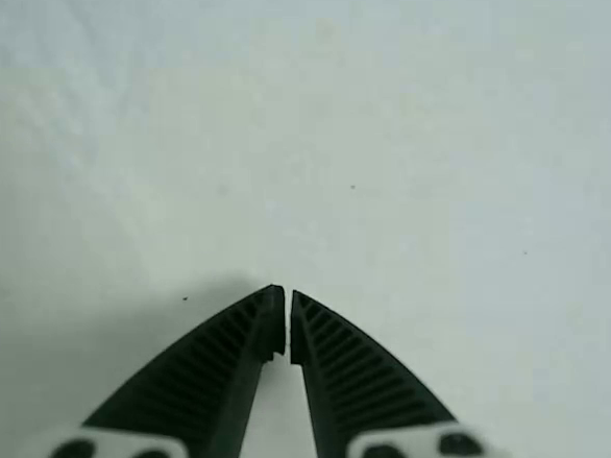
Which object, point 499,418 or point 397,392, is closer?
point 397,392

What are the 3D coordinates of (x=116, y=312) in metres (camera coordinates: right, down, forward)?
(-0.052, 0.023, 0.129)

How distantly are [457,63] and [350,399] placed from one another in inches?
4.19

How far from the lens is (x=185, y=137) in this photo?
0.13m

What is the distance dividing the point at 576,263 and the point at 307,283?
84 millimetres

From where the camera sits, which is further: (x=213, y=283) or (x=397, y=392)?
(x=213, y=283)

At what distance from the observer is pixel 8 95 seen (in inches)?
5.11

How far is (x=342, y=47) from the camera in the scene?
0.461 feet

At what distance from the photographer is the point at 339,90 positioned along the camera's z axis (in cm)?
14.0

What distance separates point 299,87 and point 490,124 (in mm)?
59

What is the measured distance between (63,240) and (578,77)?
6.33 inches

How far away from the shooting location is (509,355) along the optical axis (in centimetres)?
14.1

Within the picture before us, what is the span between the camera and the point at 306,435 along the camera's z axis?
0.13 meters

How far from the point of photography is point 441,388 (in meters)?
0.14

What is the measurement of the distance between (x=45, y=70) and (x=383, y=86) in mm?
95

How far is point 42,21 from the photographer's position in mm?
132

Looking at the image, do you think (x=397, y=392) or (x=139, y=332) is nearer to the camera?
(x=397, y=392)

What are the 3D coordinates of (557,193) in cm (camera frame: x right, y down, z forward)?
(7.8, -1.1, 14.5)

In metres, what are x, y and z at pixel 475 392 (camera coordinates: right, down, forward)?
(0.051, 0.049, 0.139)

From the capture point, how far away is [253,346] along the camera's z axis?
10.6cm
